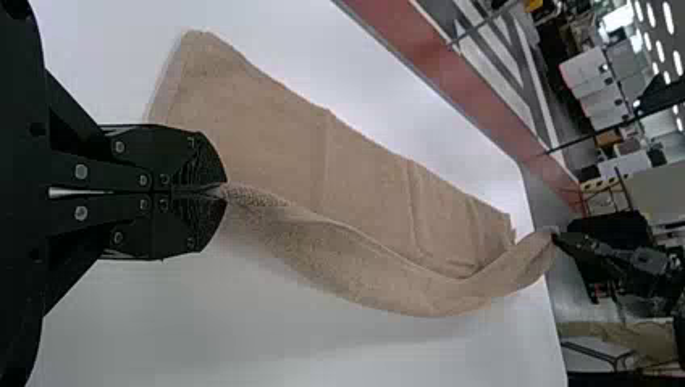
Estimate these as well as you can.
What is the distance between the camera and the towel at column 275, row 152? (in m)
0.40 m.

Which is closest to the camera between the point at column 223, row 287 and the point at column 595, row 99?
The point at column 223, row 287.

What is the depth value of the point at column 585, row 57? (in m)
7.46 m.

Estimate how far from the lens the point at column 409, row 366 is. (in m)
0.45 m.

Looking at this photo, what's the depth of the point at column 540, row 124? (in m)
5.67 m.

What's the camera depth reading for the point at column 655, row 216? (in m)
4.97 m.

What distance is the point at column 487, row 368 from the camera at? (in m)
0.58 m.

